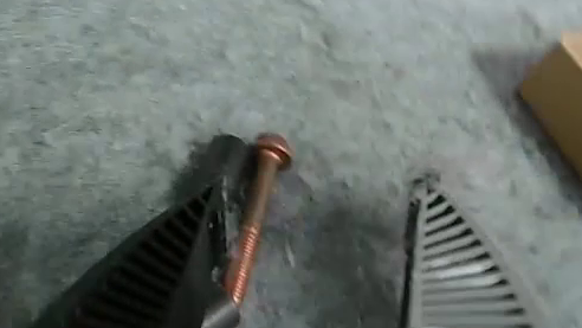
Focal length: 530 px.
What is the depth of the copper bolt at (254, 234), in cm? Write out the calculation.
Real size ≈ 7.1 cm
Opposite edges: (240, 304), (276, 133)
Size in pixels = √((276 − 240)² + (304 − 133)²) = 175 px
Distance from the camera = focal length × real size ÷ size in pixels = 530 × 7.1 ÷ 175 = 21.5 cm
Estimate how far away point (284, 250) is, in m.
0.205
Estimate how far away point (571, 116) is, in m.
0.275
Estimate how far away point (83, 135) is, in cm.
21.6
